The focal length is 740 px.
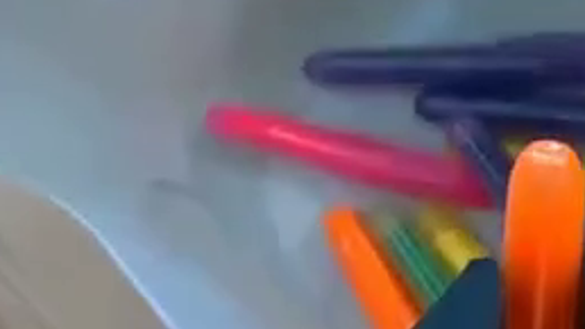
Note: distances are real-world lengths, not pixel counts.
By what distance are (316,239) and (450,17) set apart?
73mm

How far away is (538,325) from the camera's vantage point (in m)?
0.09

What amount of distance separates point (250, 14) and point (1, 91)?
0.234ft

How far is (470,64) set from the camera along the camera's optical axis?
19.4 centimetres

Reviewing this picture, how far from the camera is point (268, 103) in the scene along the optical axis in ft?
0.74

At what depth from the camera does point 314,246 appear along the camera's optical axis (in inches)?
8.31

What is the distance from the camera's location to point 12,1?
17.7 centimetres

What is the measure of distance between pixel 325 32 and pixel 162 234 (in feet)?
0.25

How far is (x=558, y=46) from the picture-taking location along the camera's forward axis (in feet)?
0.61

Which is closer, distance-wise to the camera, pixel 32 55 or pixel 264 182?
pixel 32 55

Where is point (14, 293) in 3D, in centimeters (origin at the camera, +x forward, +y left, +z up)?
(25.6, 8.4, -4.0)

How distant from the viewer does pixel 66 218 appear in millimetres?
253

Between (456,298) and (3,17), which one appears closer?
(456,298)

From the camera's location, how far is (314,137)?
212mm

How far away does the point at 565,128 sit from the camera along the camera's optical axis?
7.04 inches

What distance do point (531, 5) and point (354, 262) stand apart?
0.09m

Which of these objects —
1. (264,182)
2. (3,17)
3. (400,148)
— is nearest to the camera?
(3,17)

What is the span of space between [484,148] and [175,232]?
99mm

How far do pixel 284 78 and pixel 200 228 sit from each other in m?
0.05

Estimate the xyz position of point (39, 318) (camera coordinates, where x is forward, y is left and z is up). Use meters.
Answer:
(0.250, 0.075, -0.047)

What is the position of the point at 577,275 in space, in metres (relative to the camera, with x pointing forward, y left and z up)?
(0.091, -0.037, -0.015)

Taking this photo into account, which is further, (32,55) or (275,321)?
(275,321)

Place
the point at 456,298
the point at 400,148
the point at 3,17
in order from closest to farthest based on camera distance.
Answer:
the point at 456,298, the point at 3,17, the point at 400,148
